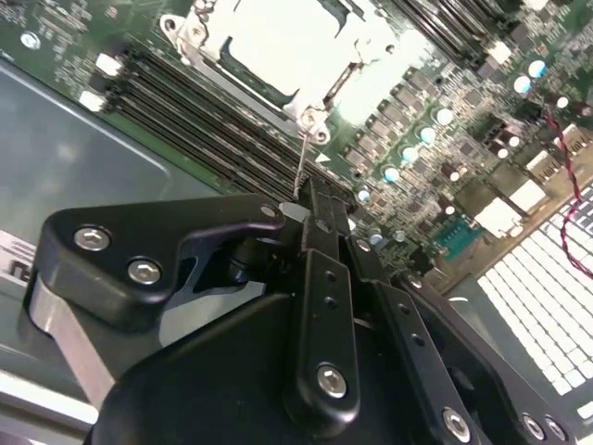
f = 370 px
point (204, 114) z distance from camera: 197 mm.
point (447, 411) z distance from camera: 66 mm.
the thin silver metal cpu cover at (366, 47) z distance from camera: 181 mm.
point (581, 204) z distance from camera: 183 mm.
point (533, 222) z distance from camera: 199 mm.
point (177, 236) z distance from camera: 82 mm.
